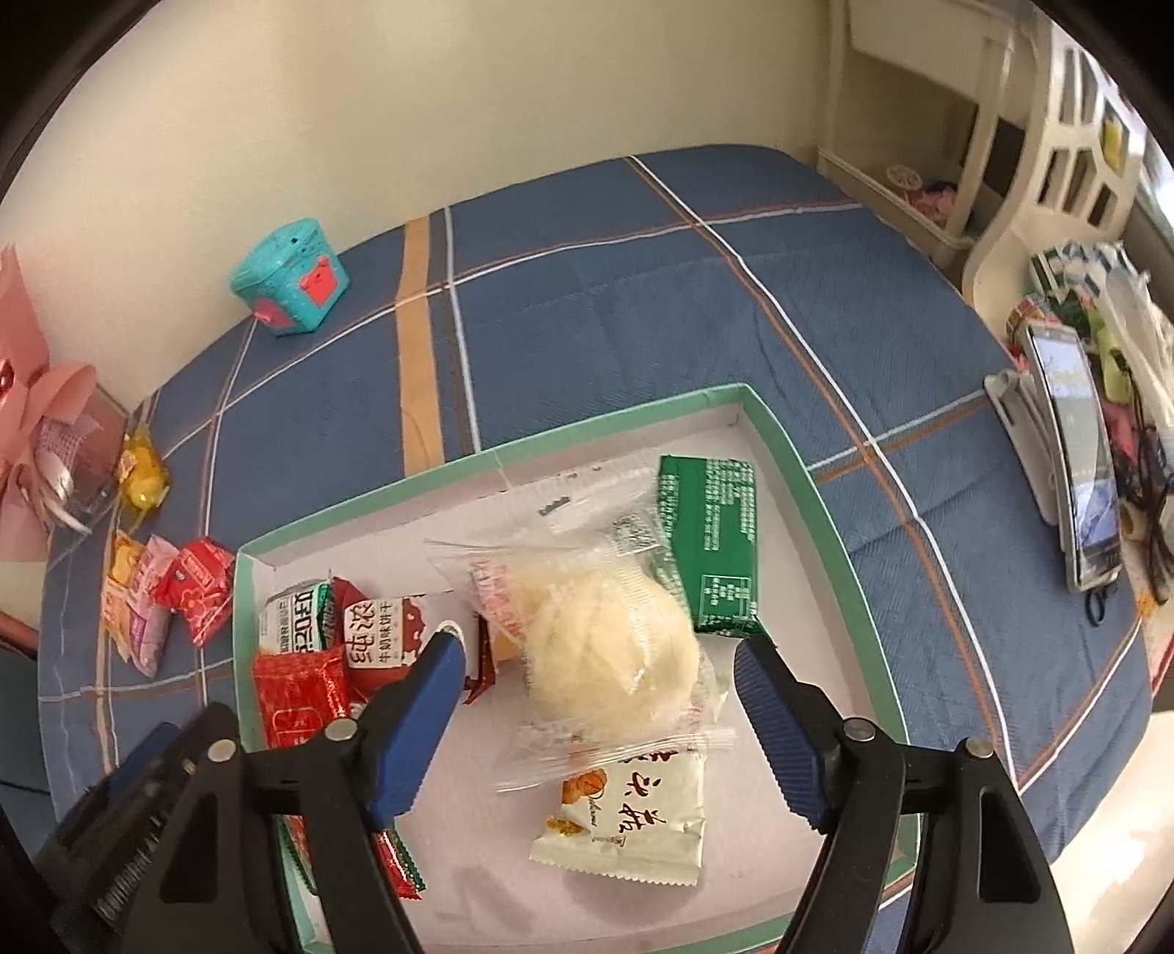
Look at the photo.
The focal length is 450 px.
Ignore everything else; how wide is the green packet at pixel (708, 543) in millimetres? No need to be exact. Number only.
34
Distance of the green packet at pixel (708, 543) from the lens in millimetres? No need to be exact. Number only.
170
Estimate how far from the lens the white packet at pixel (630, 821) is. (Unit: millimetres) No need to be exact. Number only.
139
